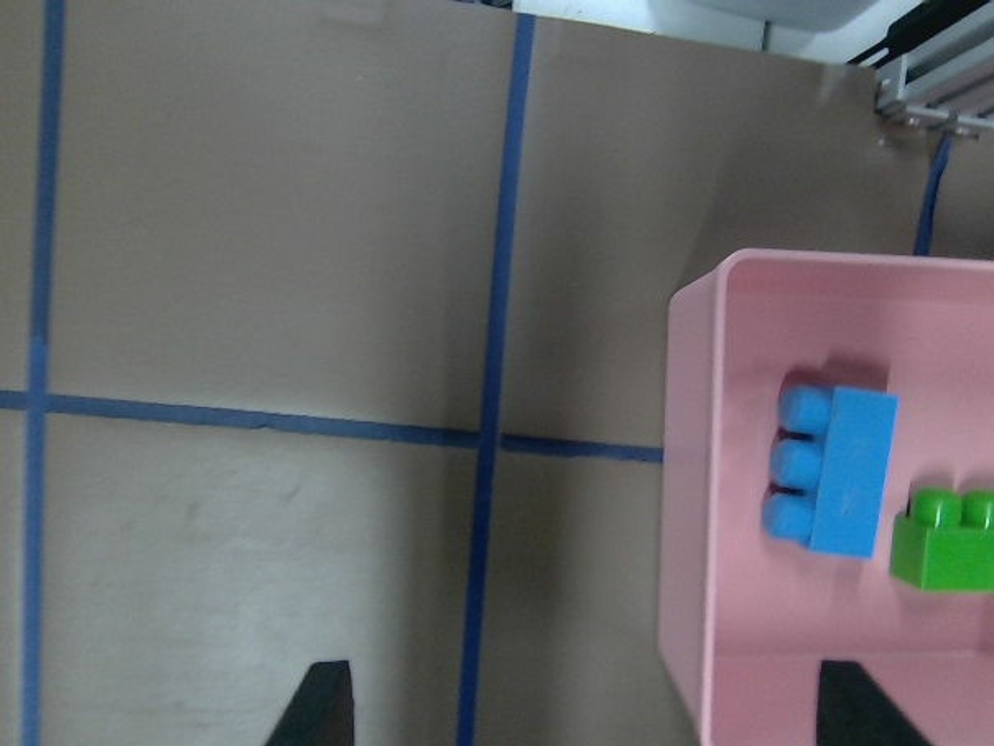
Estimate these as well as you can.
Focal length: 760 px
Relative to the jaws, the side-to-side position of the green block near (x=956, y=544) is 23.8 centimetres right.
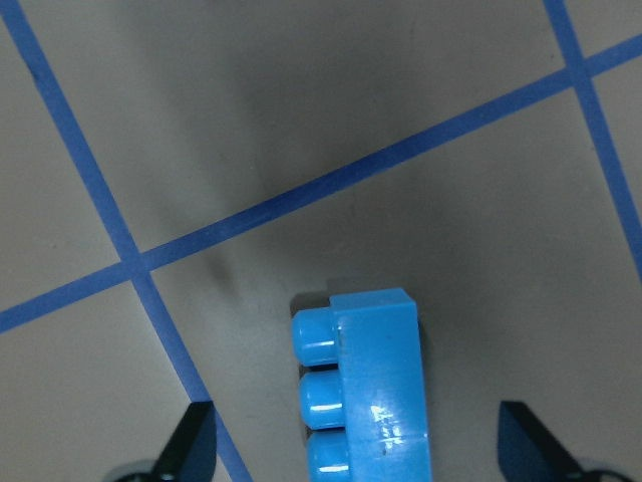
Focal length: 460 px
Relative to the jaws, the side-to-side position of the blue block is 0.6 centimetres right.
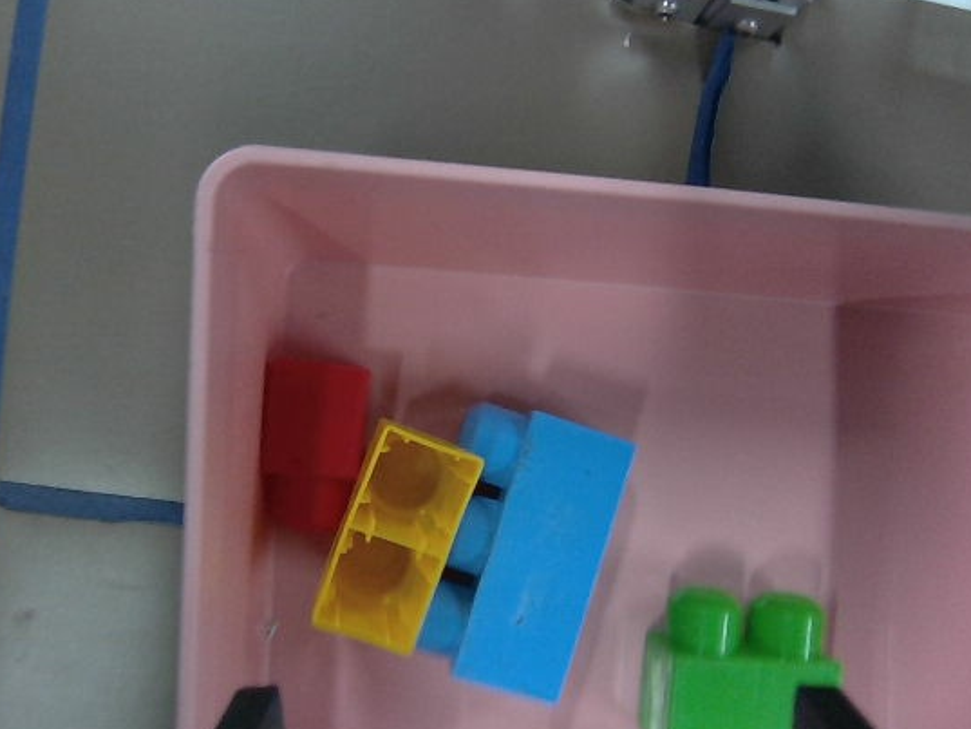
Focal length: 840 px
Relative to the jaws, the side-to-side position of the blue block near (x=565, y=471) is 1.8 centimetres right.
